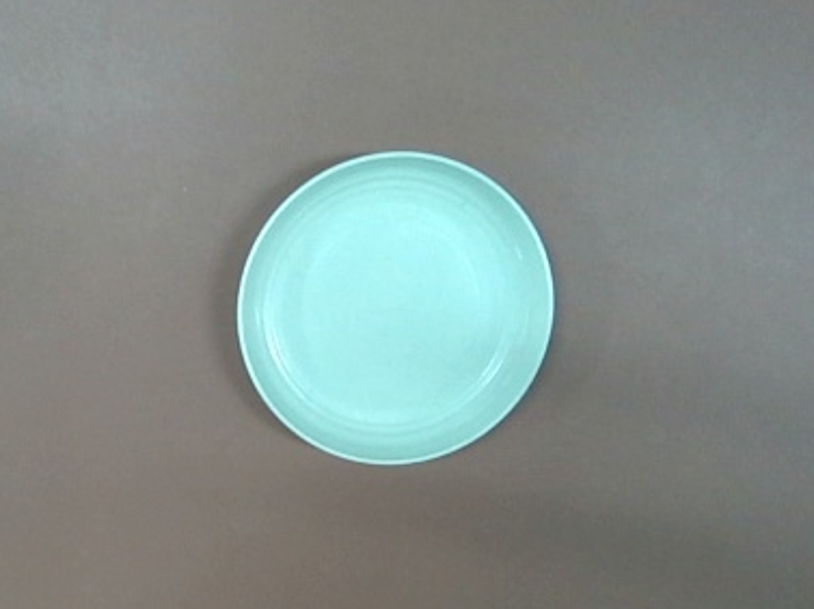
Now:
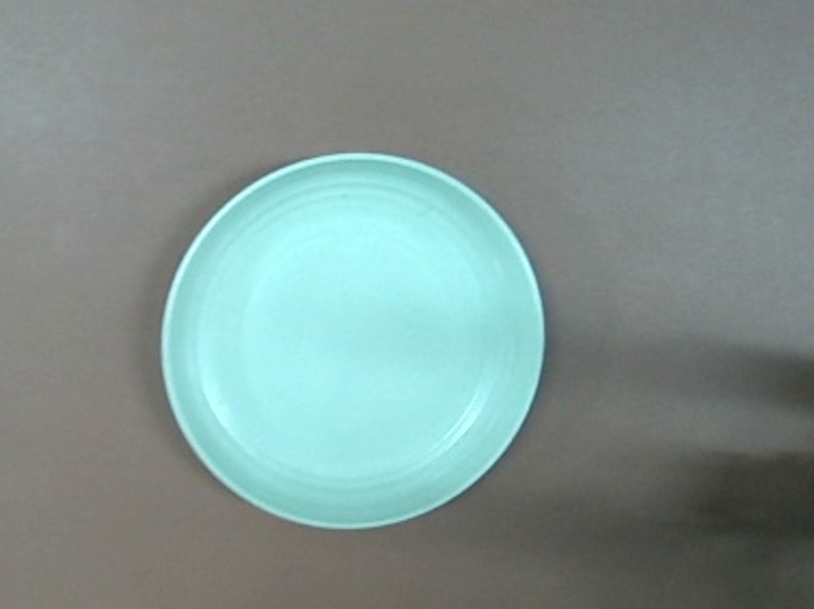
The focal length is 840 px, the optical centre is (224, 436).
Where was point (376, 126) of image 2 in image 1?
[426, 130]
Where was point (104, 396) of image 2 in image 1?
[181, 343]
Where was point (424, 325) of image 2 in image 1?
[454, 298]
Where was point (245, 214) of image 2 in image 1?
[313, 197]
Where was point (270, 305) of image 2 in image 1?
[327, 274]
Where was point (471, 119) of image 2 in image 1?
[505, 130]
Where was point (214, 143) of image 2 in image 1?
[291, 136]
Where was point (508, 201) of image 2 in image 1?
[530, 200]
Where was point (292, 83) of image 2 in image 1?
[359, 90]
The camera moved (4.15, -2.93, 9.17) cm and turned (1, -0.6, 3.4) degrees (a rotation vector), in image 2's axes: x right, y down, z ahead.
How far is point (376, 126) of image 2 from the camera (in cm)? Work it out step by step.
In image 1: (426, 130)
Lens distortion: small
Without the rotation = (426, 130) rotated by (-1, 0.6, -3.4) degrees = (416, 134)
Disparity in x = 416 - 376 = 40 px
Pixels from centre = 416 - 224 = 192 px
Depth = (focal length × move right - pixels from centre × move ahead) / disparity = (840 × 4.15 - 192 × 9.17) / 40 = (3486 - 1760.64) / 40 = 1725.36 / 40 = 43.1 cm
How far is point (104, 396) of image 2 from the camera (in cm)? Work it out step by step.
In image 1: (181, 343)
Lens distortion: small
Without the rotation = (181, 343) rotated by (-1, 0.6, -3.4) degrees = (185, 360)
Disparity in x = 185 - 104 = 81 px
Pixels from centre = 185 - 224 = -39 px
Depth = (focal length × move right - pixels from centre × move ahead) / disparity = (840 × 4.15 - (-39) × 9.17) / 81 = (3486 - (-357.63)) / 81 = 3843.63 / 81 = 47.5 cm
